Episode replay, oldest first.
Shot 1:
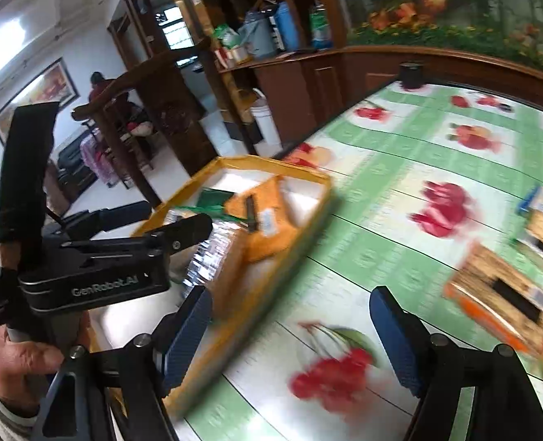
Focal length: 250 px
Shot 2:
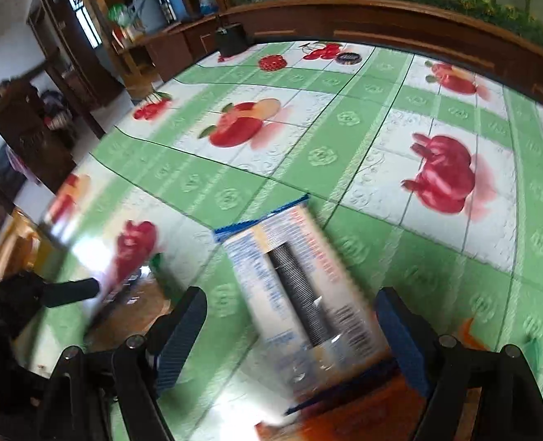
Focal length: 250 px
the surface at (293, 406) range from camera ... 112 mm
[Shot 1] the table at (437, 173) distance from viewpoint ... 261 mm
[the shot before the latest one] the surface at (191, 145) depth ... 662 mm
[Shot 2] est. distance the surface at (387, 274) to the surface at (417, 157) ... 107 mm
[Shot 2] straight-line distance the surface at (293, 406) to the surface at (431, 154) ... 213 mm
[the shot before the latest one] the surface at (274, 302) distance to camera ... 221 mm
